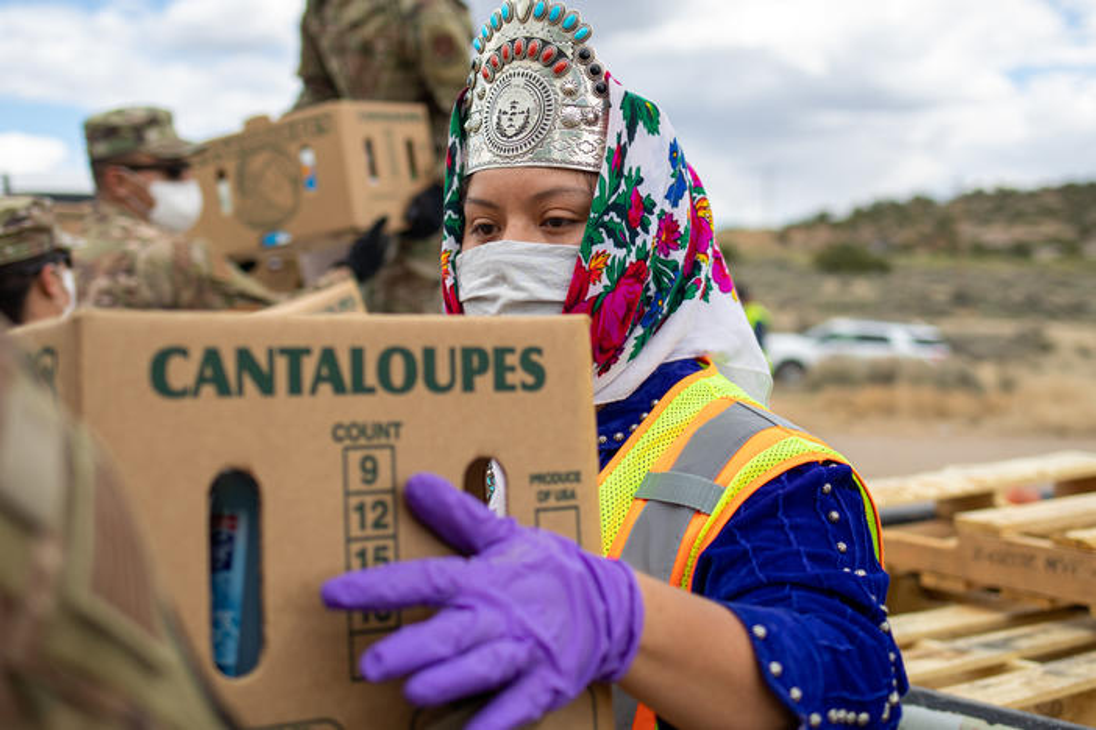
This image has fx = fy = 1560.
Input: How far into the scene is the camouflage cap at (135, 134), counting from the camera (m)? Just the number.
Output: 3.11
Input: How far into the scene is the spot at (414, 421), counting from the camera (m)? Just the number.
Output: 1.50
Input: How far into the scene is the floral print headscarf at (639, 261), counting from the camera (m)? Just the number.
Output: 1.77
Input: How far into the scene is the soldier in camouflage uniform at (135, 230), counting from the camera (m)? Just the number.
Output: 2.91
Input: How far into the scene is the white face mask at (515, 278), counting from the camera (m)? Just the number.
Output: 1.76
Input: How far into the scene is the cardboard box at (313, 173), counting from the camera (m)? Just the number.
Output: 2.93
